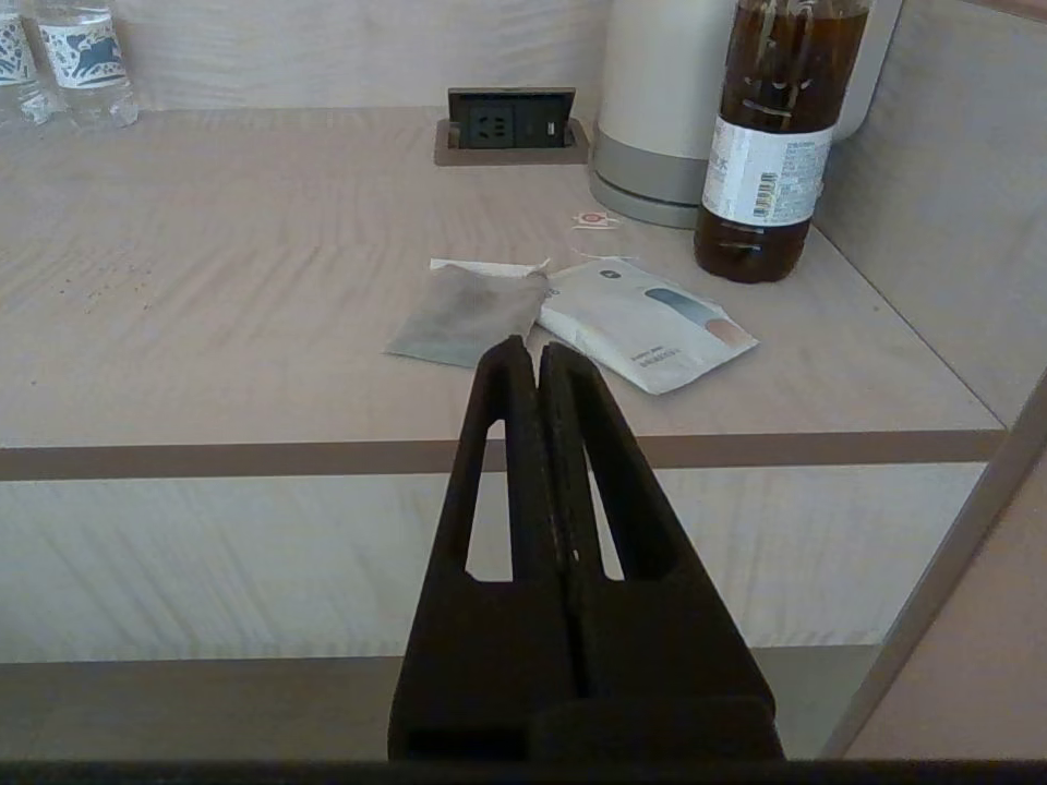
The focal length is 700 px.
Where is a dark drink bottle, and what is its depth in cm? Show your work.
Pixel: (795, 36)
Endpoints: (717, 122), (829, 146)
Span in pixels = sqrt((829 - 717)^2 + (146 - 122)^2) = 115 px
True span ≈ 5.9 cm
Distance from the camera = focal length * true span / span in pixels = 700 * 5.9 / 115 = 35.9 cm
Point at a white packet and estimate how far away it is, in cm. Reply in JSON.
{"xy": [636, 323], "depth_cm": 36.9}
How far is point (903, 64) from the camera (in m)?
0.381
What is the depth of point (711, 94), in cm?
42.7
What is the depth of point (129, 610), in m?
0.368
